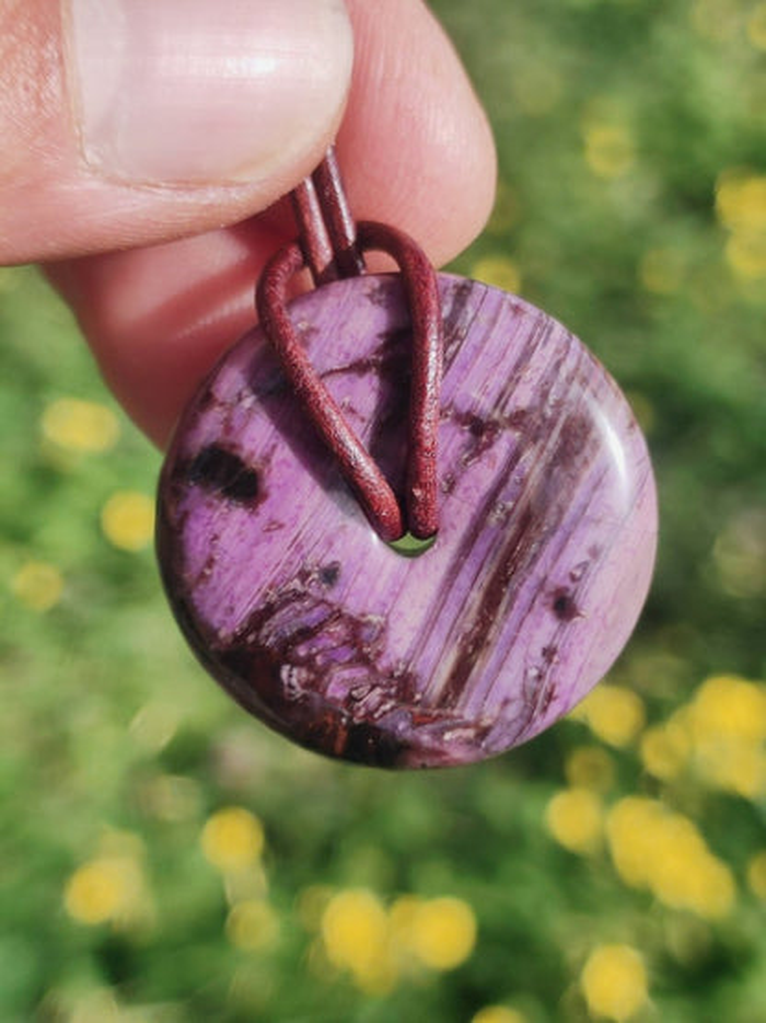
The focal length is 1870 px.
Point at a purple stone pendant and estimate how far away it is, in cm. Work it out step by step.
Pixel: (394, 468)
Opposite edges: (312, 181), (472, 760)
Size in the image = sqrt((472 - 312)^2 + (760 - 181)^2) = 601 px
Real size: about 3.6 cm
Depth = focal length * real size / size in the image = 1870 * 3.6 / 601 = 11.2 cm
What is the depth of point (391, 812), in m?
0.16
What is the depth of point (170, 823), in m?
0.15
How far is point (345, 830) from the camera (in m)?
0.16
